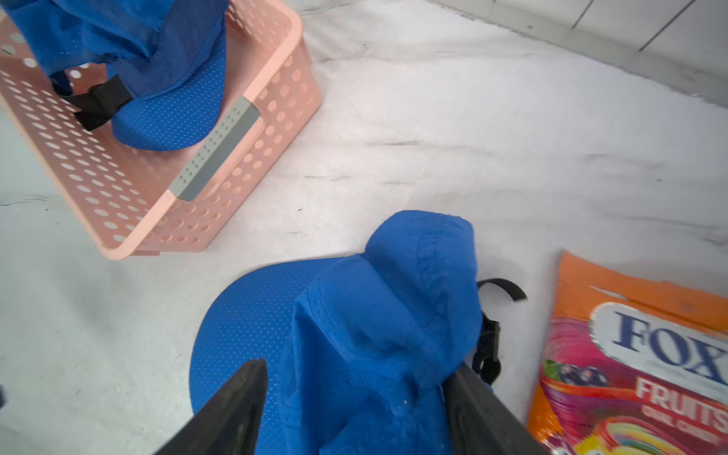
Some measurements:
Ignoring left-right and up-down, how far ahead of the fingers along the gripper's pointing direction is the black adjuster strap at (486, 364)?
Options: 2 centimetres | 7 centimetres | 5 centimetres | 3 centimetres
7 centimetres
Which direction and how far sideways to align the fingertips with the black adjuster strap at (486, 364)?
Options: right by 10 centimetres | left by 10 centimetres
right by 10 centimetres
Q: in the gripper frame, how should the end effector translate to align with the orange bag at (633, 391)?
Options: left by 17 centimetres, up by 6 centimetres | right by 17 centimetres, up by 6 centimetres | left by 17 centimetres, down by 6 centimetres | right by 17 centimetres, down by 6 centimetres
right by 17 centimetres, down by 6 centimetres
How far in front of the end effector tip, along its axis, is the pink basket at (112, 181)?
Options: 31 centimetres | 18 centimetres
18 centimetres
Find the depth of the orange bag at (633, 391).
Options: 143 centimetres | 33 centimetres | 15 centimetres | 68 centimetres
15 centimetres
distance left right from fingers to the pink basket at (112, 181)?
Options: left by 24 centimetres | right by 24 centimetres
left by 24 centimetres
